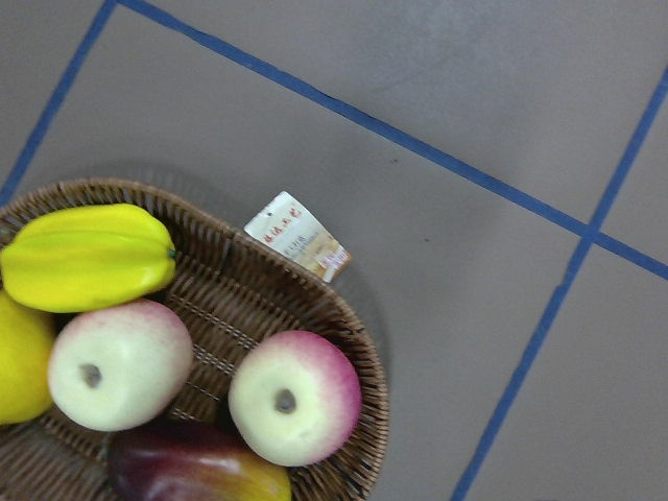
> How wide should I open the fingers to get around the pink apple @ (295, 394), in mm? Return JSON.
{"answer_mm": 76}
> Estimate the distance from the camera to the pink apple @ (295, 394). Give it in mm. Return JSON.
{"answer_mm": 272}
